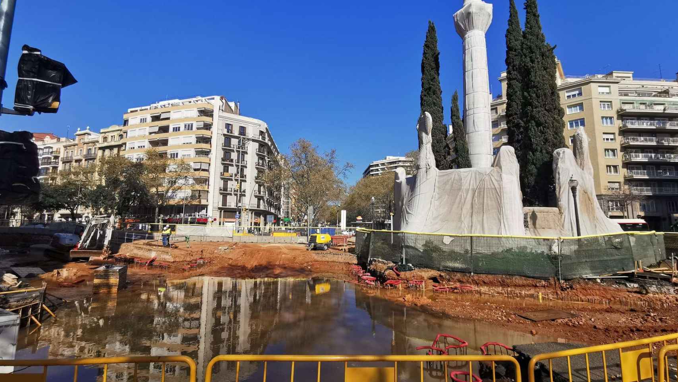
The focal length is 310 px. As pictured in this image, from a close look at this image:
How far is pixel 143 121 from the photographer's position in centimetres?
5318

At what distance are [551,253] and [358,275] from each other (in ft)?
27.8

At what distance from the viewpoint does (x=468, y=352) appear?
7.02 metres

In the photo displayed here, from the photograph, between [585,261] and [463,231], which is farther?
[463,231]

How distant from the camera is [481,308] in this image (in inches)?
426

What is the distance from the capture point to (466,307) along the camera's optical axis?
10835 mm

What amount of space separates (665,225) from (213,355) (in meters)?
54.8

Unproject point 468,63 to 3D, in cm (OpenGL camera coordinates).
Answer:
(871, 860, -2107)

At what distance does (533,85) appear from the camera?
77.3ft

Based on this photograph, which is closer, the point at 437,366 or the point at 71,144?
the point at 437,366

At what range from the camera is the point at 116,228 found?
30955 mm

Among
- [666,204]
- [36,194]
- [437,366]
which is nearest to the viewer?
[36,194]

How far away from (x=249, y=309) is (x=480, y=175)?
43.8ft

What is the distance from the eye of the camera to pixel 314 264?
20597mm

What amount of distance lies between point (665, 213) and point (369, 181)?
40.1 m

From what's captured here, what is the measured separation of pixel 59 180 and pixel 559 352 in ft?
232

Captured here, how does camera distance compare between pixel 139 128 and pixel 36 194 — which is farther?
pixel 139 128

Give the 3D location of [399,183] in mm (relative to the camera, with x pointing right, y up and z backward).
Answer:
(3925, 458, -20106)

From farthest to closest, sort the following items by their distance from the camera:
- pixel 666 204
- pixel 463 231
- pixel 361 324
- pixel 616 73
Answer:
pixel 616 73
pixel 666 204
pixel 463 231
pixel 361 324

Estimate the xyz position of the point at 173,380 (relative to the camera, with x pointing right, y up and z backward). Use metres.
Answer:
(-2.97, -3.40, -5.63)

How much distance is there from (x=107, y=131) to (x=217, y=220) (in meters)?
33.1

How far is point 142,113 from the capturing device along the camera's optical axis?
53.3 m

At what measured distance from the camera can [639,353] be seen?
3.65 meters
